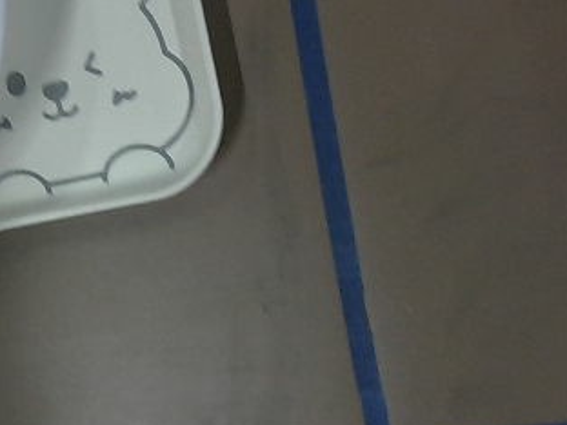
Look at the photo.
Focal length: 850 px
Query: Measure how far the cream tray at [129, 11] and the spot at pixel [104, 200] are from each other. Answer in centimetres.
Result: 8.0 centimetres
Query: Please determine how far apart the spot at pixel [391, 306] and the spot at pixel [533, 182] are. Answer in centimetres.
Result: 7.5 centimetres
